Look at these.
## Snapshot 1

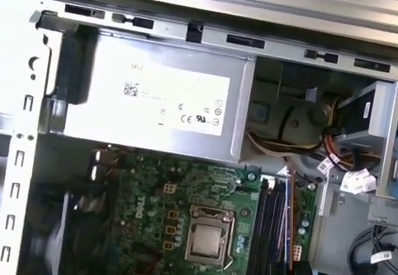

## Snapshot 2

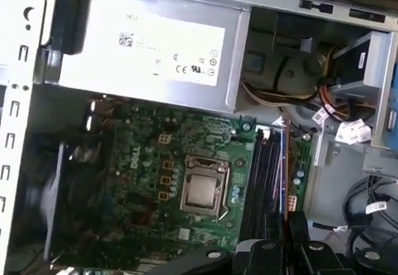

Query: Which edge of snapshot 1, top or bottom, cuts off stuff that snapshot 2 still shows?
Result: bottom
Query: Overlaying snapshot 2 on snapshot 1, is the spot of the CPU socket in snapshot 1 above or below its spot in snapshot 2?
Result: below
